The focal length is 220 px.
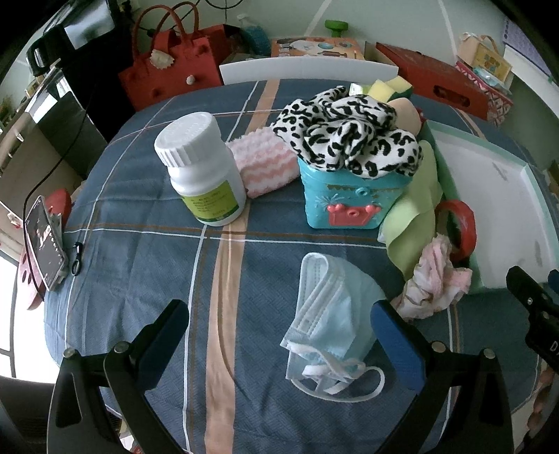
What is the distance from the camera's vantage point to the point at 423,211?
0.15 metres

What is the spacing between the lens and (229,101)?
31.2 cm

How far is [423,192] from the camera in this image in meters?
0.15

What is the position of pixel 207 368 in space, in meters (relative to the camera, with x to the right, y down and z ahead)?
(-0.059, 0.107, 0.148)

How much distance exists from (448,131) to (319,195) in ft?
0.88

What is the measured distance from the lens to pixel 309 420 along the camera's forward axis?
0.12 m

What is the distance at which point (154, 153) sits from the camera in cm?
26.4

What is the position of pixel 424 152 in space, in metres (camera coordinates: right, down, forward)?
(0.161, -0.097, 0.182)

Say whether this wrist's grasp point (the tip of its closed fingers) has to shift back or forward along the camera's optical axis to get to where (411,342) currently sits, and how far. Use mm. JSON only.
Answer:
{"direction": "back", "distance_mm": 65}

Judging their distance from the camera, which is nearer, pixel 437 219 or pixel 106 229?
pixel 437 219

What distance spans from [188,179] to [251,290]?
10.2 centimetres

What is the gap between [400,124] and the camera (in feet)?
0.57

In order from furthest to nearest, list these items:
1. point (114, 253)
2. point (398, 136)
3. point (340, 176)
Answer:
1. point (114, 253)
2. point (340, 176)
3. point (398, 136)

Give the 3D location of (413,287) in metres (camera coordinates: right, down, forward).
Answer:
(0.101, 0.036, 0.135)

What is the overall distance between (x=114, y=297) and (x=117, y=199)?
140mm

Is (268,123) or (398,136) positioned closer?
(398,136)

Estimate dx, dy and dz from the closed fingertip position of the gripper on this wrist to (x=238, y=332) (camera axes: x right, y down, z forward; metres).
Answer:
(-0.032, 0.040, 0.030)

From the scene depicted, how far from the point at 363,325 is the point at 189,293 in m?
0.15

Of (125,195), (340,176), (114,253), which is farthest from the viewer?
(125,195)

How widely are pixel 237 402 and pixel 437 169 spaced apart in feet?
1.03

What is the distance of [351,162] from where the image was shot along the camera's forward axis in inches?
3.75

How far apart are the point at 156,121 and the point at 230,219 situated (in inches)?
11.89

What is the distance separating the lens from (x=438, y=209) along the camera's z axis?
16.5cm

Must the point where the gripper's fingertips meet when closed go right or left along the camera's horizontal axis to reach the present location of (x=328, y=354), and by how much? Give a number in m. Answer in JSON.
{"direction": "right", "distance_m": 0.030}

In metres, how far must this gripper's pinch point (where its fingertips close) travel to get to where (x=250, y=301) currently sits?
0.05

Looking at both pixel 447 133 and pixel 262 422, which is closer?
pixel 262 422

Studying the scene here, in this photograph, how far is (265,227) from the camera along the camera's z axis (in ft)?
0.66
